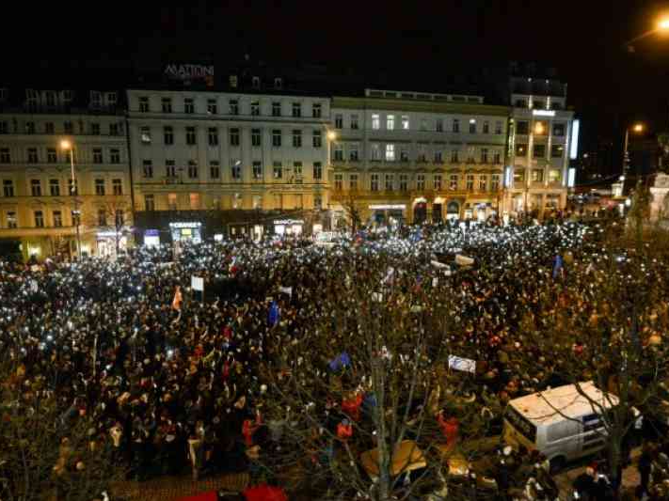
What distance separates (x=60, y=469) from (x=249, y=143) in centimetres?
3787

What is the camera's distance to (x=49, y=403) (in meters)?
9.21

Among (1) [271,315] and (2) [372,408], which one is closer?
(2) [372,408]

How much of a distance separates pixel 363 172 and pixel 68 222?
86.8 feet

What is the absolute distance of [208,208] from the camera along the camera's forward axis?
4293cm

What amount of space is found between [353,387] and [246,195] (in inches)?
1377

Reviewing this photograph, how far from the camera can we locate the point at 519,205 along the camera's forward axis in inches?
2100

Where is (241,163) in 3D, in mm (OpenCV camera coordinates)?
(-8336, -7840, 43416)

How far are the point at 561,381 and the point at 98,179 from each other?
39.1 metres

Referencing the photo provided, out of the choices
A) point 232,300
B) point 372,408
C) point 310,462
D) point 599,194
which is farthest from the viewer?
point 599,194

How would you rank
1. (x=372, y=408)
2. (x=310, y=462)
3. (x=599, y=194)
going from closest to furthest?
(x=372, y=408)
(x=310, y=462)
(x=599, y=194)

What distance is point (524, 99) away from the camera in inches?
2043

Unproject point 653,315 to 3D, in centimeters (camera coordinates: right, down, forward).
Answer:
(1160, 236, 1757)

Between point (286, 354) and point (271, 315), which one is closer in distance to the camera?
point (286, 354)

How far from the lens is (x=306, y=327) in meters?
16.6

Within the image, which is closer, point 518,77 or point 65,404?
point 65,404

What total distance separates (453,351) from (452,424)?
4145 millimetres

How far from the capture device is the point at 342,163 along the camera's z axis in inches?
1826

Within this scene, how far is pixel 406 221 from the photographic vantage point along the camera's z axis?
4887cm

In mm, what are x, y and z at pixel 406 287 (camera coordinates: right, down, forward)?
(2780, 1424, 18815)

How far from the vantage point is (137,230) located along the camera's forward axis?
41.0m

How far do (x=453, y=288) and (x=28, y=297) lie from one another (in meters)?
18.1

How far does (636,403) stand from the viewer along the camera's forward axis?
363 inches
